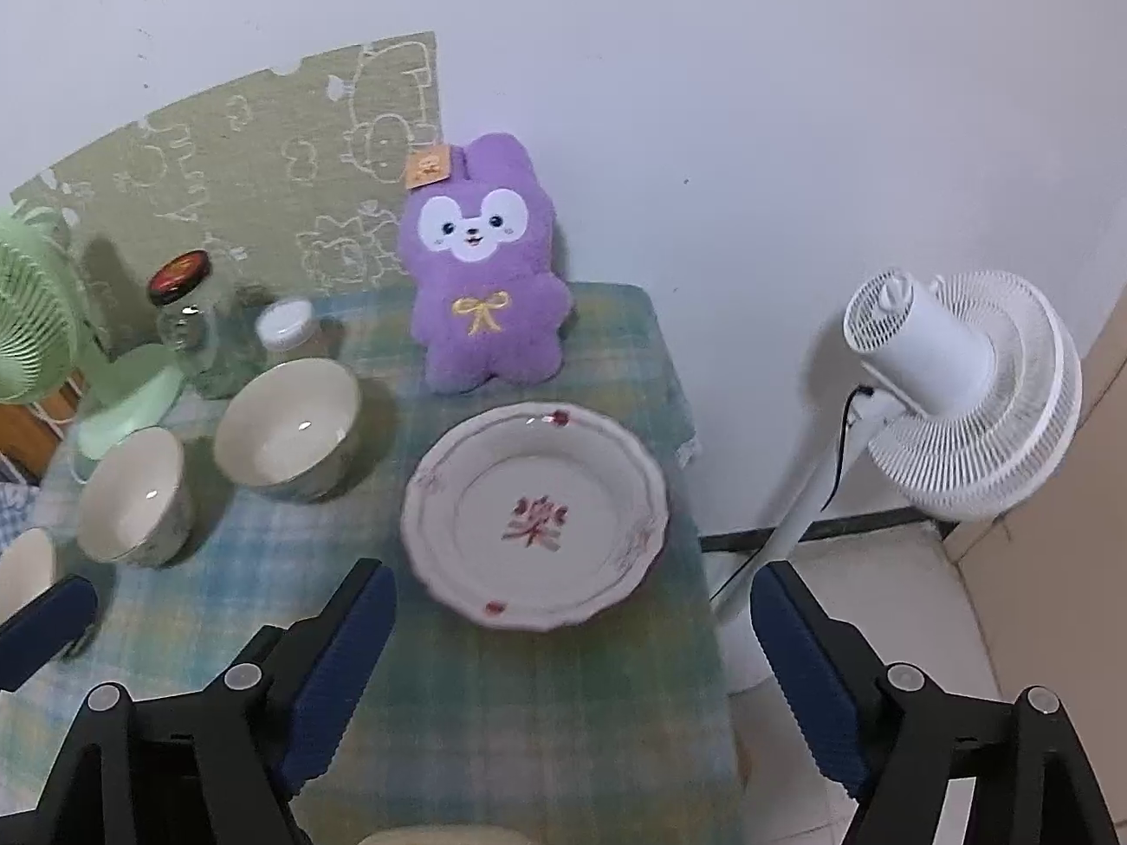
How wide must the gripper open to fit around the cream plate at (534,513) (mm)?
~173mm

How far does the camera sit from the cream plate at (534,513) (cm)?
~36.8cm

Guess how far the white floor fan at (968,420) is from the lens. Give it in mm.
~429mm

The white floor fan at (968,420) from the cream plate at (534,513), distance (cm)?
~43.3cm

